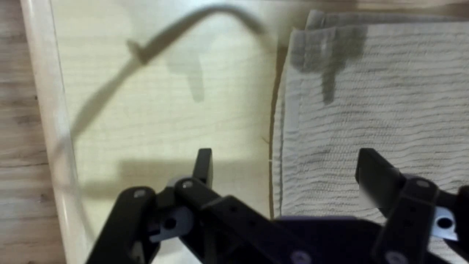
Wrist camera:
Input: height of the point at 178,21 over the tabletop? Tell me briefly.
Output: Its height is 0.0 cm.
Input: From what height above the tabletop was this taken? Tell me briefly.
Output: The camera is at 20.0 cm.
